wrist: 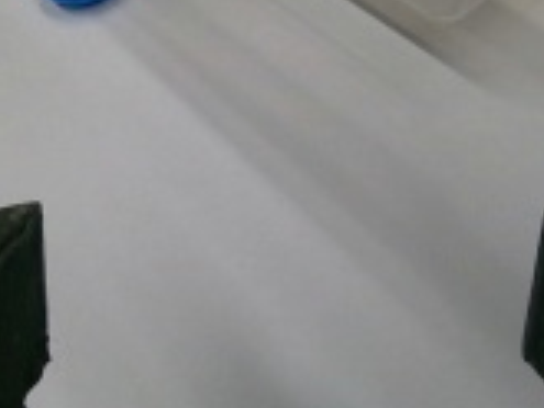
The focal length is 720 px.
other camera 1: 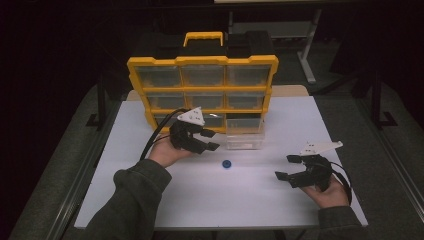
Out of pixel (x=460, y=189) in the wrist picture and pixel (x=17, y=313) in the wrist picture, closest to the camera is pixel (x=17, y=313) in the wrist picture.
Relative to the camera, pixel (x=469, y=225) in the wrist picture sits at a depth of 18 centimeters.
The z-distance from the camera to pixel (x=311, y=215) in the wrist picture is 19 centimeters.
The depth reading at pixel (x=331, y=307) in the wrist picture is 17 centimeters.
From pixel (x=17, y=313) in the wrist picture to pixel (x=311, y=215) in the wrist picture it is 11 centimeters.
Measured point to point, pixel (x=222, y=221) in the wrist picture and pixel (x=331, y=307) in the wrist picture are 4 centimeters apart.
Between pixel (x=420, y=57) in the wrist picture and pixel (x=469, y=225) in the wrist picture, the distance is 6 centimeters.
